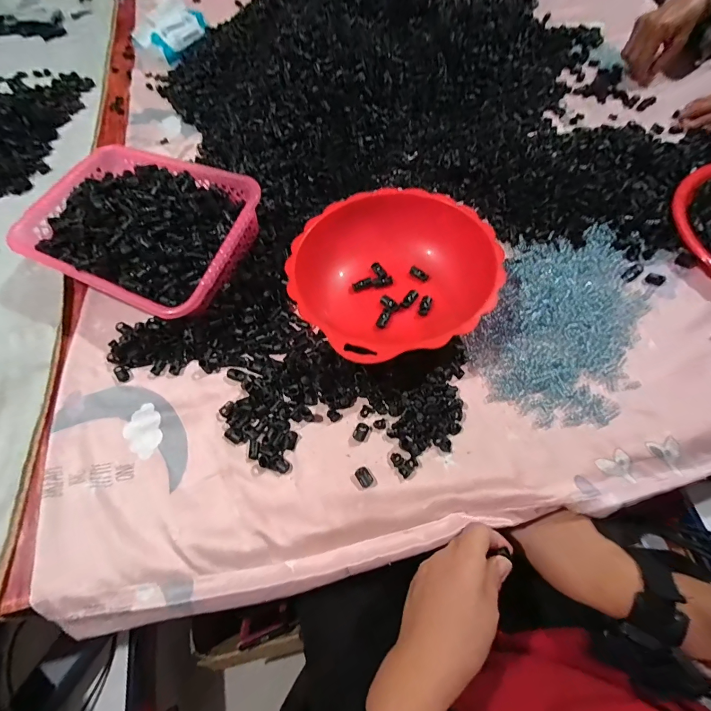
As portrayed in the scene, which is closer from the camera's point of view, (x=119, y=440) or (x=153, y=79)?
(x=119, y=440)

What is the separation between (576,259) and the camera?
19.57 inches

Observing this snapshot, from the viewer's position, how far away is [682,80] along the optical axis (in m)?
0.689

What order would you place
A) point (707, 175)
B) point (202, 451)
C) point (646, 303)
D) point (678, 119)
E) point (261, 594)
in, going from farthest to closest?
1. point (678, 119)
2. point (707, 175)
3. point (646, 303)
4. point (202, 451)
5. point (261, 594)

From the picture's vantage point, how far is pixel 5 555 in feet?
1.250

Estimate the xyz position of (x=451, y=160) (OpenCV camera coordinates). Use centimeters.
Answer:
(15.1, -30.7, 58.3)

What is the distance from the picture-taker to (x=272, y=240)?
1.742 feet

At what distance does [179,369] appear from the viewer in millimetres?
468

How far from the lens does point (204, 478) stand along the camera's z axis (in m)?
0.408

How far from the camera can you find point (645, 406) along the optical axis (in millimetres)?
409

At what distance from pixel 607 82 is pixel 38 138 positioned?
1.058 metres

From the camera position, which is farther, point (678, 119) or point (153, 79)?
point (153, 79)

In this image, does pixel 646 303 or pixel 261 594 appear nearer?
pixel 261 594

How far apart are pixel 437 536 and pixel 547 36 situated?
3.106 feet

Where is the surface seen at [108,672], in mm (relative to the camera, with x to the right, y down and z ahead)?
(-395, 507, 591)

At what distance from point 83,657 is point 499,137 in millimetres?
1034

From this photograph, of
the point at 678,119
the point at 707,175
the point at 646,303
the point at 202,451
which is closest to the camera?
the point at 202,451

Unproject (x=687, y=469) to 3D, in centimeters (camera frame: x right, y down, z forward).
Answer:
(34.6, 11.9, 38.7)

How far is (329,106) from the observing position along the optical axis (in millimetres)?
591

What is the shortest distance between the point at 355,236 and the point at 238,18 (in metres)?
0.627

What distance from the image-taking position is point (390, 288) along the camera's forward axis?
498mm

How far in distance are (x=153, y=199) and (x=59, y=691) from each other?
72.6cm

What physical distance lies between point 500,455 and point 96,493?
0.439 metres
